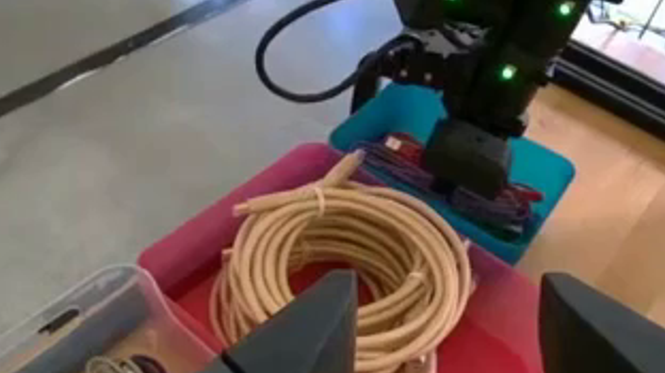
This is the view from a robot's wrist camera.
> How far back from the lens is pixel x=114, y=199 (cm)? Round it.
171 cm.
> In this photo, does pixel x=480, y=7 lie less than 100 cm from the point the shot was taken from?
Yes.
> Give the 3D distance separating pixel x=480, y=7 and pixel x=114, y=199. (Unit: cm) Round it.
142 cm.
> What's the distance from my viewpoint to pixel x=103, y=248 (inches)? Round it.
63 in.
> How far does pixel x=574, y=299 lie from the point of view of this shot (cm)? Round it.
9 cm.
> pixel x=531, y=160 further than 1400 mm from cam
No.
